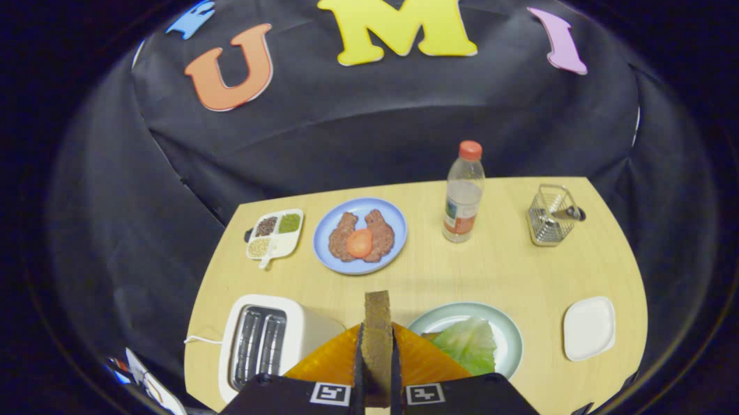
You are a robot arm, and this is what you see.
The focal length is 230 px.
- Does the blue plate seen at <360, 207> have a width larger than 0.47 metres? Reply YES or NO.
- NO
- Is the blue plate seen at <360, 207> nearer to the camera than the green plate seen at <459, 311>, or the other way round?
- The green plate is in front.
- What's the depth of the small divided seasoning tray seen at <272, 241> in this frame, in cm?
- Estimated at 51.0 centimetres.
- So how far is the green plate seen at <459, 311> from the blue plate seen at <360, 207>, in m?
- Estimated: 0.348 metres.
